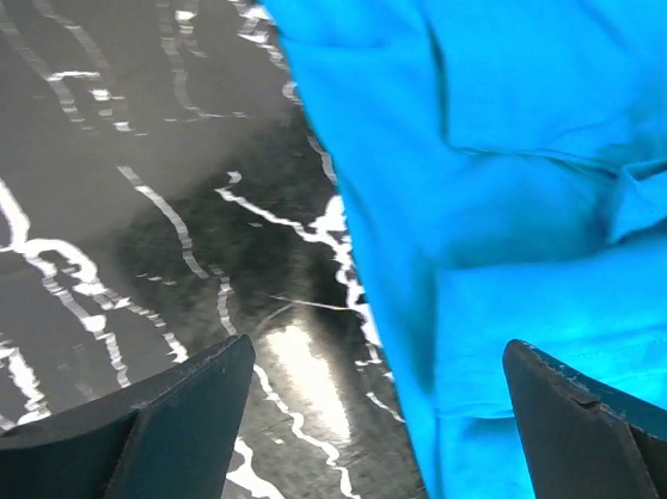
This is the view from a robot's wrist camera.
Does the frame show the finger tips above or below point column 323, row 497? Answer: Above.
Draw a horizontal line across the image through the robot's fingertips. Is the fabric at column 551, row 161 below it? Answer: No.
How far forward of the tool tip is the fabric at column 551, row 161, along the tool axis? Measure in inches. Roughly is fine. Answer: Approximately 3 inches.
